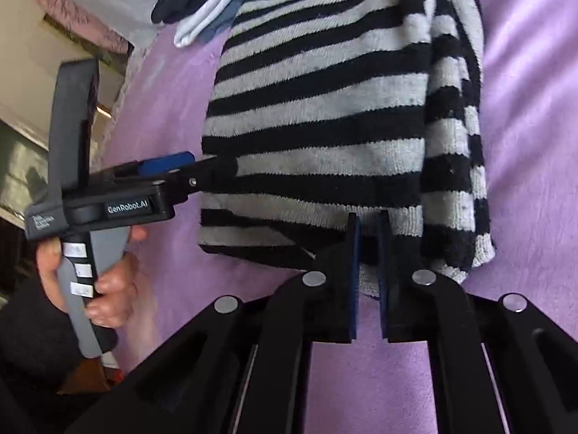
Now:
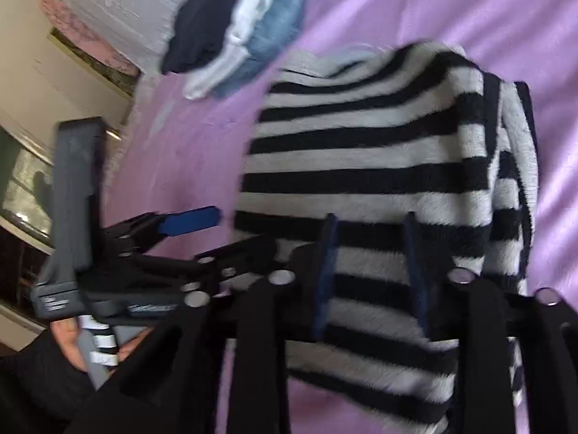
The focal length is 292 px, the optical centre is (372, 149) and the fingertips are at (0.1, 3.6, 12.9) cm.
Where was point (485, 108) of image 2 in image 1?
out of view
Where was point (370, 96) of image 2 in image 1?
out of view
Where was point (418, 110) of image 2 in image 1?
out of view
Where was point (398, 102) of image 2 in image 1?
out of view
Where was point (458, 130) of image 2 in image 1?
out of view
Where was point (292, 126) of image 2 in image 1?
[262, 20]
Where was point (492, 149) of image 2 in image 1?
out of view
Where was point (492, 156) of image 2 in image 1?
out of view
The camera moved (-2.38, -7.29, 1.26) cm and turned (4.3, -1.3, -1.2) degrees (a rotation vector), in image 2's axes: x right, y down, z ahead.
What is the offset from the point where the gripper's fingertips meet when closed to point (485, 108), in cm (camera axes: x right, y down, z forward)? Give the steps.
Same point in image 1: out of view, so can't triangulate
Estimated depth ~ 12.6 cm
Right of the camera ~ 5.2 cm
Down from the camera ~ -1.9 cm
Offset = (right, down, depth) - fingertips = (5.2, -1.9, 12.6) - (0.1, 3.6, 12.9) = (5.1, -5.5, -0.3) cm
Between the fingers? no
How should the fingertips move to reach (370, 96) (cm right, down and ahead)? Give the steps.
Same point in image 1: out of view, so can't triangulate
Estimated depth ~ 18.6 cm
Right of the camera = (x - centre x) * depth / focal length = (370 - 372) * 18.6 / 292 = -0.1 cm
Down from the camera = (y - centre y) * depth / focal length = (96 - 149) * 18.6 / 292 = -3.4 cm
Offset = (right, down, depth) - fingertips = (-0.1, -3.4, 18.6) - (0.1, 3.6, 12.9) = (-0.2, -7.0, 5.7) cm
Between the fingers? no
